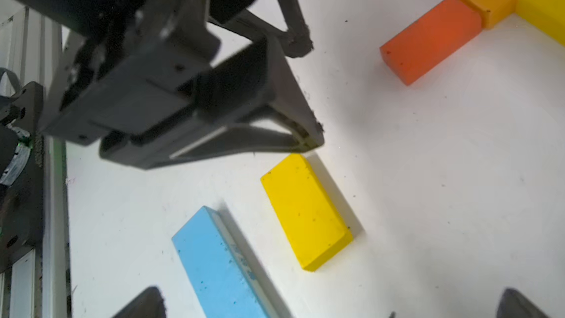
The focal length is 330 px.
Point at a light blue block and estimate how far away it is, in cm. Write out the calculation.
Pixel: (226, 290)
Endpoints: (199, 302), (254, 274)
Size in pixels = √((254 − 199)² + (302 − 274)²) = 62 px
Physical size ≈ 3.3 cm
Distance = focal length × physical size / size in pixels = 330 × 3.3 / 62 = 17.6 cm
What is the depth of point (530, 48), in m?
0.204
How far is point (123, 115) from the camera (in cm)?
9.6
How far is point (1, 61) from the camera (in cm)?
44.6
